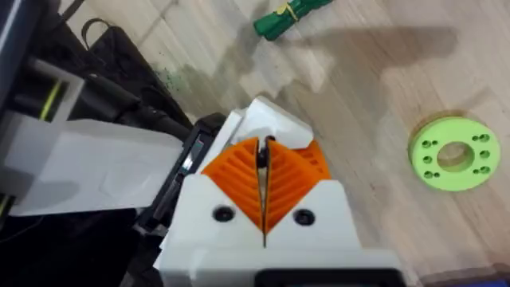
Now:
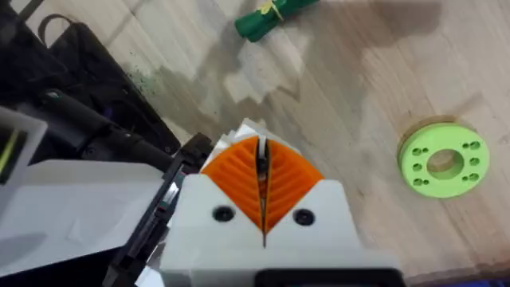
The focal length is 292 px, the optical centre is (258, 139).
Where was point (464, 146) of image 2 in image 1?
[473, 138]
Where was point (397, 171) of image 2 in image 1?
[407, 164]
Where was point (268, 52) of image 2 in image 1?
[284, 50]
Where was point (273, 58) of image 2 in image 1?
[288, 56]
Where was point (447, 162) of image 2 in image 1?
[457, 155]
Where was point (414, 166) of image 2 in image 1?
[425, 158]
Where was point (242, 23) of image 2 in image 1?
[260, 23]
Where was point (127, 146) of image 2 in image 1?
[153, 120]
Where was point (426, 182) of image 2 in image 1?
[437, 175]
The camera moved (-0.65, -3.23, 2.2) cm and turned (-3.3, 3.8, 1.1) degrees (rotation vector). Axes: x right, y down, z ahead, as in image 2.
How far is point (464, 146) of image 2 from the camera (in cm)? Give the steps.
Same point in image 1: (473, 138)
Lens distortion: small
Without the rotation = (473, 138) rotated by (3.3, -3.8, -1.1) degrees = (445, 118)
Shift in y = 118 - 146 = -28 px
Pixels from centre = 118 - 139 = -21 px
Depth = (focal length × move down - pixels from centre × move ahead) / shift = (292 × (-3.23) - (-21) × 2.2) / (-28) = (-943.16 - (-46.2)) / (-28) = -896.96 / (-28) = 32.0 cm
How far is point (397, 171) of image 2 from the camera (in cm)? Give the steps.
Same point in image 1: (407, 164)
Lens distortion: small
Without the rotation = (407, 164) rotated by (3.3, -3.8, -1.1) degrees = (383, 144)
Shift in y = 144 - 171 = -27 px
Pixels from centre = 144 - 139 = 5 px
Depth = (focal length × move down - pixels from centre × move ahead) / shift = (292 × (-3.23) - 5 × 2.2) / (-27) = (-943.16 - 11) / (-27) = -954.16 / (-27) = 35.3 cm
